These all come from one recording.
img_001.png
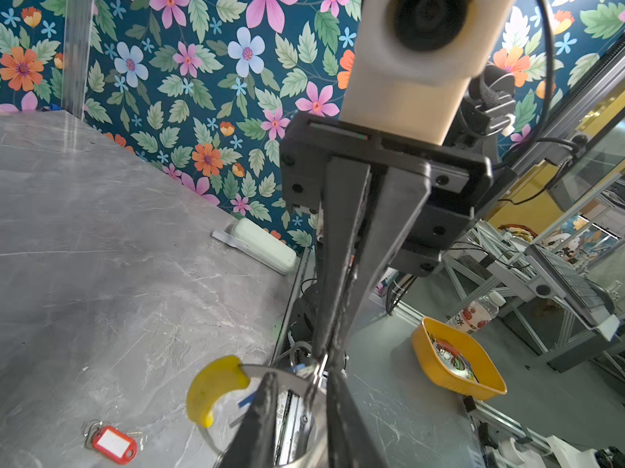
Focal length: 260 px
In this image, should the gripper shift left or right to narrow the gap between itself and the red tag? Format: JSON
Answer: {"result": "left"}
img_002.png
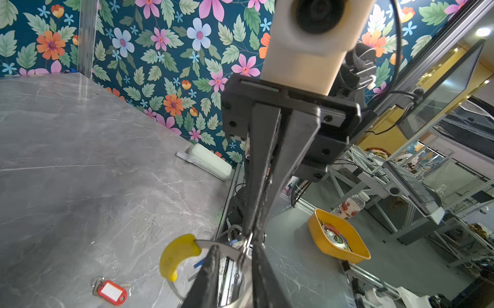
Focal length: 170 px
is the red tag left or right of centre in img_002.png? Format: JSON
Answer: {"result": "left"}
